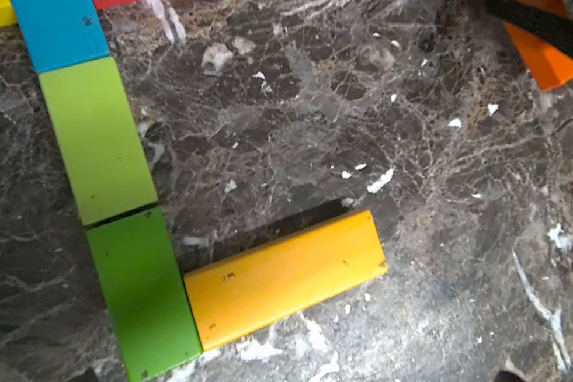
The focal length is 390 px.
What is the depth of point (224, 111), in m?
0.189
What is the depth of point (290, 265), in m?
0.174
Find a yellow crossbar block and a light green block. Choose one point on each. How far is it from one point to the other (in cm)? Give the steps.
Yellow crossbar block: at (259, 286), depth ≈ 16.9 cm
Light green block: at (83, 91), depth ≈ 16.0 cm
Gap in the image plane ≈ 10.4 cm
Depth gap = 16.9 - 16.0 = 0.9 cm
Distance = √(gap in the image plane² + depth gap²) = √(10.4² + 0.9²) = 10.4 cm
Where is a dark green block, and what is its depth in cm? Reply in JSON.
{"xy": [130, 245], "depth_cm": 15.8}
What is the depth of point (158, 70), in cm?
18.3
